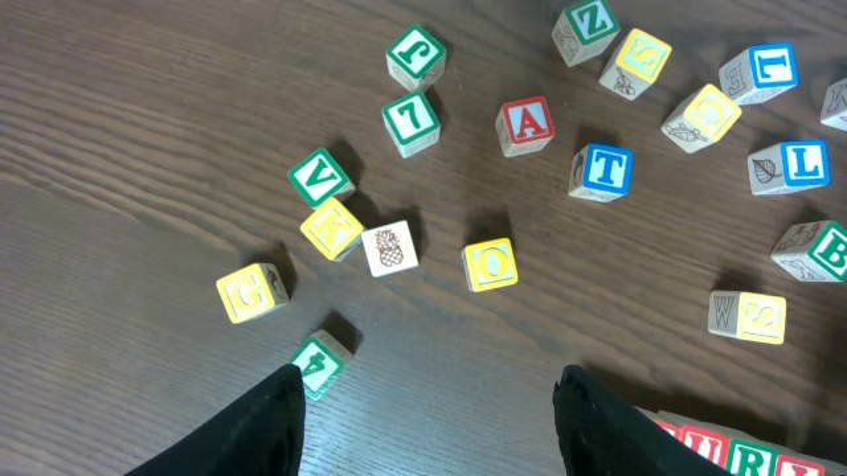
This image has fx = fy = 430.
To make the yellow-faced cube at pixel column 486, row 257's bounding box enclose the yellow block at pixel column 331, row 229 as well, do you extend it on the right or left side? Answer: left
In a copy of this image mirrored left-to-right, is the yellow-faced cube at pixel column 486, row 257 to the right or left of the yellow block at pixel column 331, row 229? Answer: left
